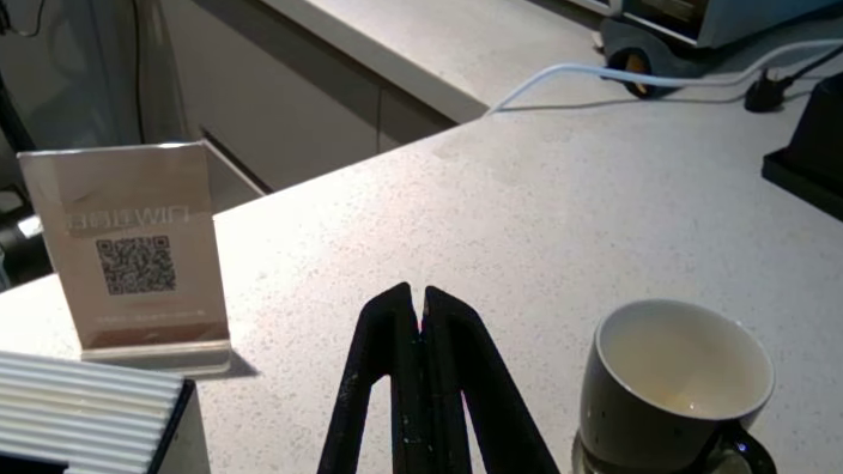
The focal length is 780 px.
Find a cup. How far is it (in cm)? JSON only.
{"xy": [677, 372], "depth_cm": 42.6}
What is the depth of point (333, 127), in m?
1.144
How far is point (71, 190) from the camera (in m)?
0.449
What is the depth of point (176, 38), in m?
1.500
